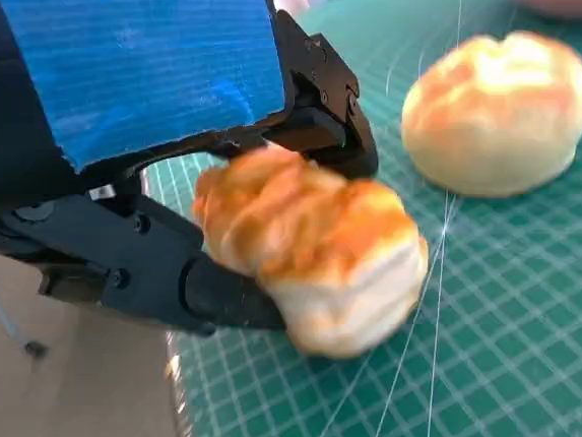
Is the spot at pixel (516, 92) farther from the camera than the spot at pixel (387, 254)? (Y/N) Y
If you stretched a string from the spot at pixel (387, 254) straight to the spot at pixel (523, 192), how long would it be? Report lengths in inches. Just about 3.6 inches.
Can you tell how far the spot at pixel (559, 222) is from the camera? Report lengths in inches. The camera is 6.0 inches from the spot at pixel (559, 222).
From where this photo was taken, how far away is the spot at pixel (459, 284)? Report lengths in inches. 5.9 inches, roughly.
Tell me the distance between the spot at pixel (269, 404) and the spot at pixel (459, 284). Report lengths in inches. Roughly 3.3 inches.
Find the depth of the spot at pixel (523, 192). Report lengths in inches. Maybe 6.6 inches.
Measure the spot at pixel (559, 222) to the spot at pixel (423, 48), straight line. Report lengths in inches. Around 7.0 inches.
